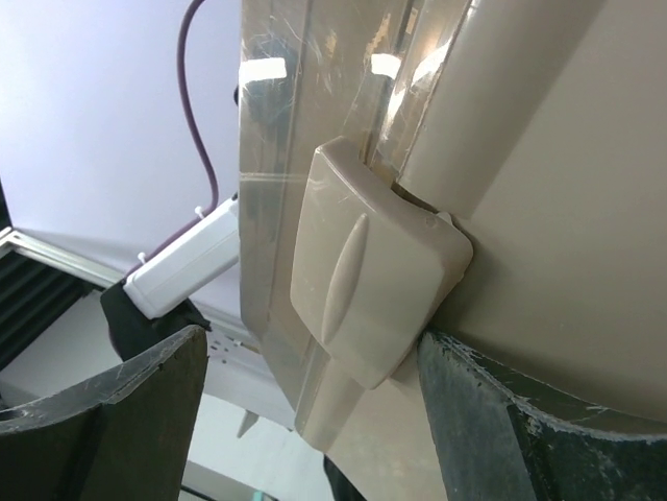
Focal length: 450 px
What is the distance between the camera and point column 198, row 460 (millimetres)? Reply in plain English. -> Close to 2963 mm.
For my depth test, please say which of point column 361, row 227 and point column 159, row 269 is the farther object. Reply in plain English. -> point column 159, row 269
How far does point column 468, row 350 lie from the point of view of this shot (millimetres)? Reply in plain English. -> Point column 468, row 350 sits about 115 mm away.
Work out whether point column 415, row 283 or point column 469, row 379 is the more distant one. Reply in plain English. -> point column 415, row 283
At what distance from the camera does point column 480, row 194 appear (millimetres)? Reply in plain English. -> About 112 mm.
Estimate the true distance between point column 469, row 379 and point column 159, row 269. (Unit: millimetres) Reply in plain English. -> Approximately 412 mm.
